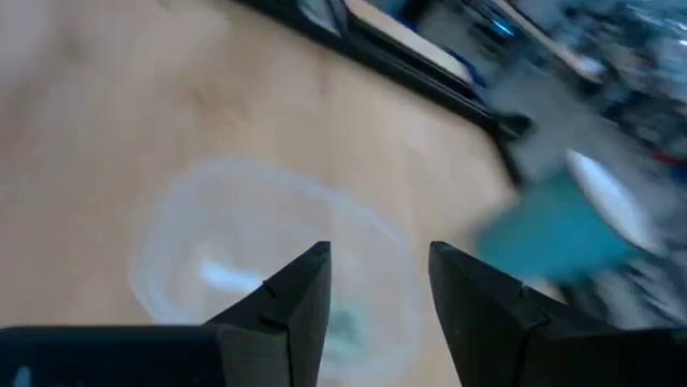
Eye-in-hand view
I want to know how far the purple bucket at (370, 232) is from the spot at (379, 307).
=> There isn't a purple bucket in this view.
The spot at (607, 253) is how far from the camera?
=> Depth: 11.1 inches.
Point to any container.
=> (268, 258)
